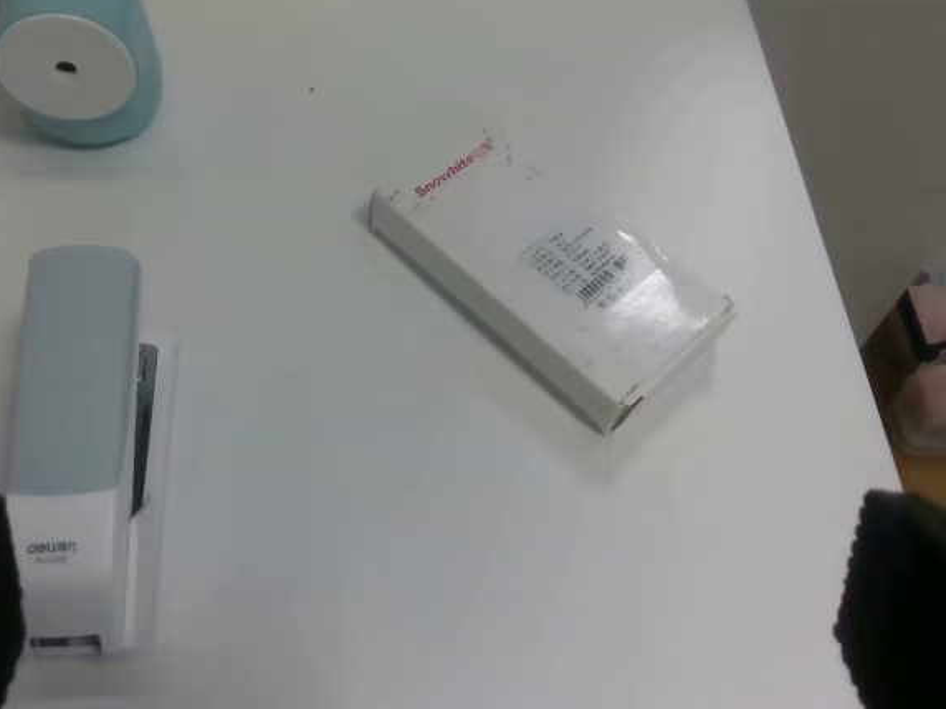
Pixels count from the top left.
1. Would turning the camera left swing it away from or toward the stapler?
toward
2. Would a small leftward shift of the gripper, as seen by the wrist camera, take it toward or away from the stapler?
toward
